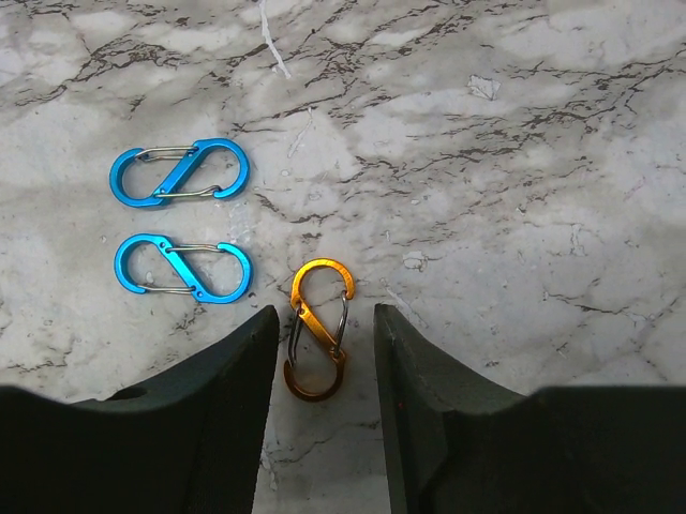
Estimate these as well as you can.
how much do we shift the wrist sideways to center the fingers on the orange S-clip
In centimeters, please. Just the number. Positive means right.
+0.1
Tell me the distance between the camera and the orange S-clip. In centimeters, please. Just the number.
15.2
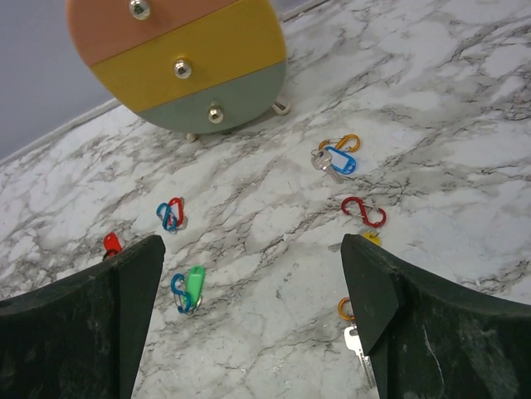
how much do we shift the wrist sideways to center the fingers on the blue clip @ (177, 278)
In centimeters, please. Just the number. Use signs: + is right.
-10.2
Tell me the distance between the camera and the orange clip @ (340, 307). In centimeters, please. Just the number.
31.7
